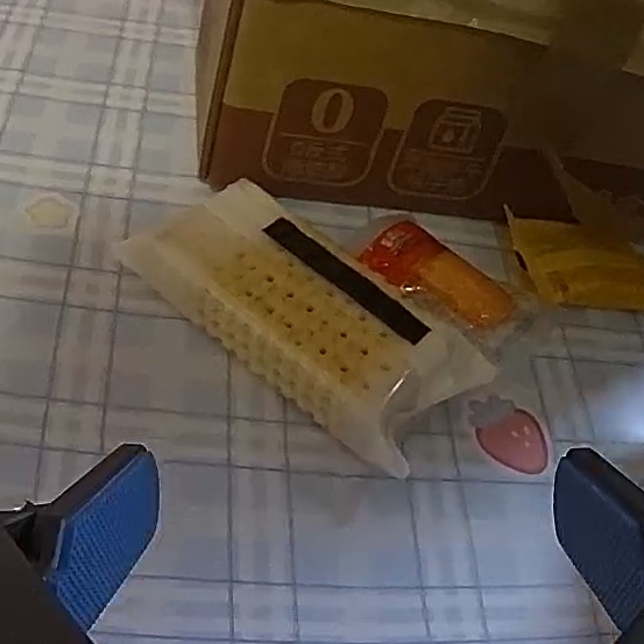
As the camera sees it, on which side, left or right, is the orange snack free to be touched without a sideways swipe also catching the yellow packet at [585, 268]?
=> left
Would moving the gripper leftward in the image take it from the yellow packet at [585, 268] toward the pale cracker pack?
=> yes
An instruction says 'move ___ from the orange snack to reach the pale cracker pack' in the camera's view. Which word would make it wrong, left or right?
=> right
